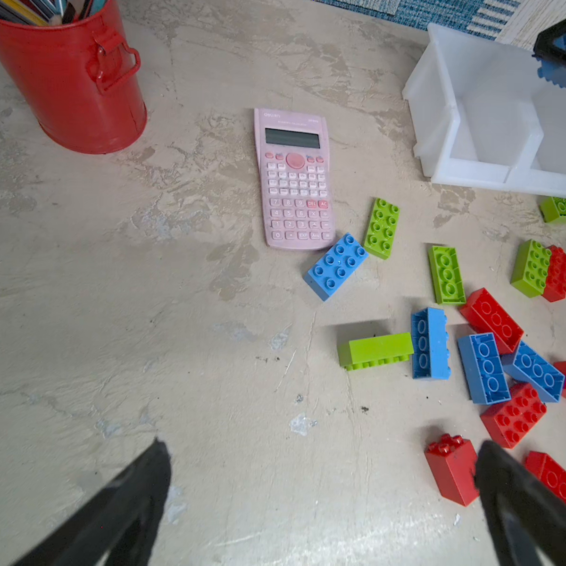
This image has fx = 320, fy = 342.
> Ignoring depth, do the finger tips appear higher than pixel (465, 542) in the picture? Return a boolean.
True
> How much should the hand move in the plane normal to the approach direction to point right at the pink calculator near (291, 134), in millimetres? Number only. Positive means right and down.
[-29, -58]
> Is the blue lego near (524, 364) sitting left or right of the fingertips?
right
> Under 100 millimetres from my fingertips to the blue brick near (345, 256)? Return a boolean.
False
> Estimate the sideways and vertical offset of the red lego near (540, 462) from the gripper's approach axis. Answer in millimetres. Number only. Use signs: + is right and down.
[216, 207]
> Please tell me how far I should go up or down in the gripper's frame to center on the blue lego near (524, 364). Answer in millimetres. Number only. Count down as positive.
152
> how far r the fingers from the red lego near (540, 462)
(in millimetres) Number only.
328
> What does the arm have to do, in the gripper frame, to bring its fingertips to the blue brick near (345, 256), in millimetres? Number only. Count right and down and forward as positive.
[27, 42, 232]
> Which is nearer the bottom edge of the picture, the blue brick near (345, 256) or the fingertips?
The fingertips
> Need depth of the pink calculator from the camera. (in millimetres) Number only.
352
